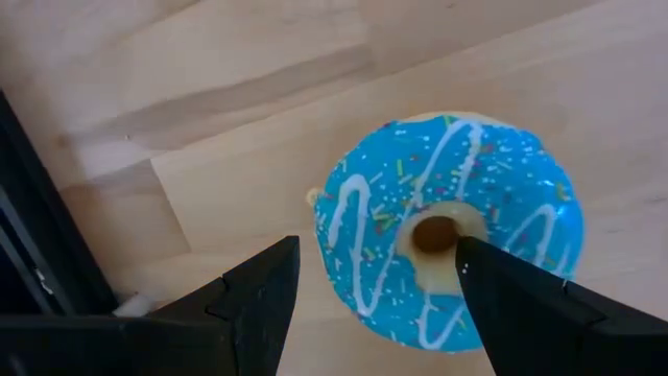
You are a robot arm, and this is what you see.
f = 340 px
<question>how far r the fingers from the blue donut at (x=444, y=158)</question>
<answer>1.5 in.</answer>
